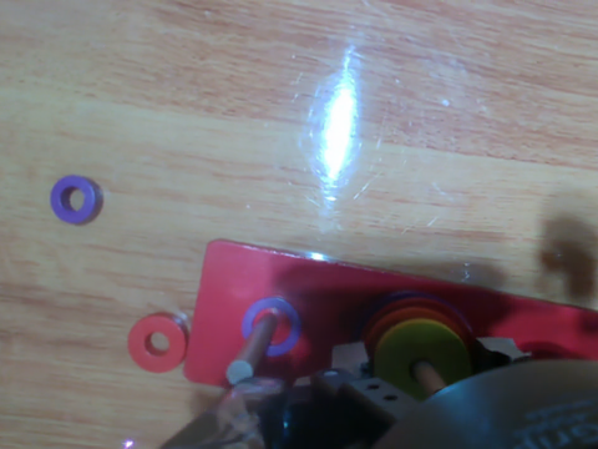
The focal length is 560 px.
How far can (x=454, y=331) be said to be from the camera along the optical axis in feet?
0.625

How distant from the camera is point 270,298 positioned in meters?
0.233

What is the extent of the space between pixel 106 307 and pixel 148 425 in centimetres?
5.5

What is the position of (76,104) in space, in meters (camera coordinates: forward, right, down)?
(0.244, -0.094, -0.051)

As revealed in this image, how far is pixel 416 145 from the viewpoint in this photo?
0.779 ft

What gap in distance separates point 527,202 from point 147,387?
181 millimetres

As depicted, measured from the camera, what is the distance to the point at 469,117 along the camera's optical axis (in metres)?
0.236

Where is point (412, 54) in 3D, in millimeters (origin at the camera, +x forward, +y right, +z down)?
(236, 48, -71)

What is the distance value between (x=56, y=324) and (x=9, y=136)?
0.083 metres

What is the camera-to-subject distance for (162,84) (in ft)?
0.795

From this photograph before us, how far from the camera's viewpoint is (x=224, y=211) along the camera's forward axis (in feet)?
0.797

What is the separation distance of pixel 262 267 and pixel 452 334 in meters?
0.083

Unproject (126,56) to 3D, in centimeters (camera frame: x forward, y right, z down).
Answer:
(24.3, -7.3, -7.1)

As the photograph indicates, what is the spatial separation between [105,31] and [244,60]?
0.196 feet

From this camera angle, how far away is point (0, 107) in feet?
0.808

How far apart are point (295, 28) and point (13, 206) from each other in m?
0.142

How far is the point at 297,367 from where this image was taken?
23.3 cm

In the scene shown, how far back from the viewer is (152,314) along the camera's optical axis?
0.799 ft
